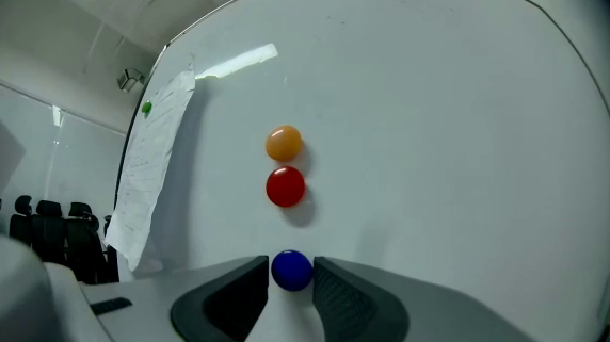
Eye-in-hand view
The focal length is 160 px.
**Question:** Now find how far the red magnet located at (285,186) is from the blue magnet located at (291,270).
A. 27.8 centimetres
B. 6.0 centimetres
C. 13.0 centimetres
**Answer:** B.

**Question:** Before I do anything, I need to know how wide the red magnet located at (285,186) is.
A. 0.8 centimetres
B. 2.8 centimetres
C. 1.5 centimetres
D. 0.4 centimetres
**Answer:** B.

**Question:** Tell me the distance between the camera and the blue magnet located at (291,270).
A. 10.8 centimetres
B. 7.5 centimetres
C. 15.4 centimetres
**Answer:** A.

